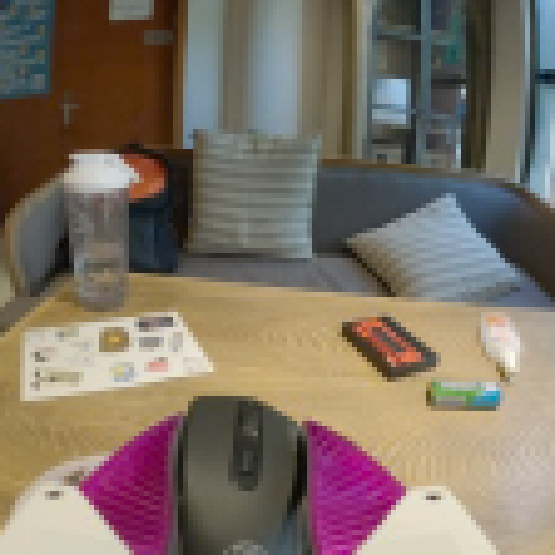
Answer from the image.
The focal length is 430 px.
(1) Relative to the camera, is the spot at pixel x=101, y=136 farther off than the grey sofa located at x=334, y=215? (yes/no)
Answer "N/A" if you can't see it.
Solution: Yes
